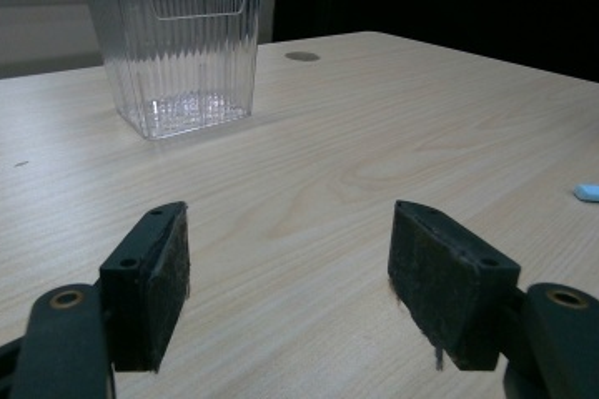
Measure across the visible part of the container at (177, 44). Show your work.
Physical size ≈ 11.4 cm
Edges: (107, 69), (253, 69)
Size in pixels = 253 - 107 = 146 px
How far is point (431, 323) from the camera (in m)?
0.083
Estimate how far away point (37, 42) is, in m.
1.277
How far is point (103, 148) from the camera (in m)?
0.260
